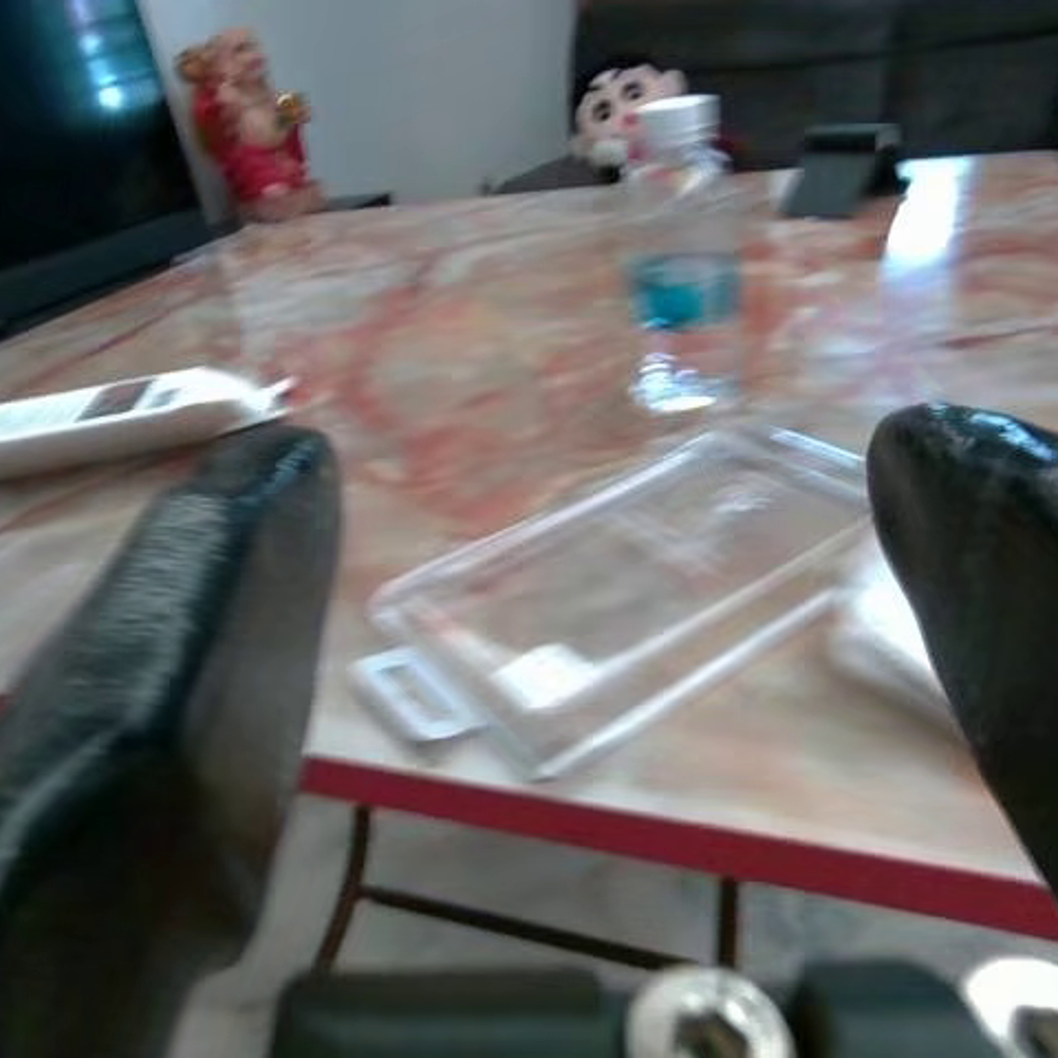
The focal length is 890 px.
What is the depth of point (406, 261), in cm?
79.6
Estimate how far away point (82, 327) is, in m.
0.777
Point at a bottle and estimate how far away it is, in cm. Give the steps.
Pixel: (686, 292)
Opposite edges: (677, 98), (688, 408)
Span in the image = sqrt((688 - 677)^2 + (408 - 98)^2) = 310 px
Actual span: about 13.4 cm
Depth = focal length * actual span / span in the image = 890 * 13.4 / 310 = 38.5 cm
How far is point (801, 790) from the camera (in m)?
0.221
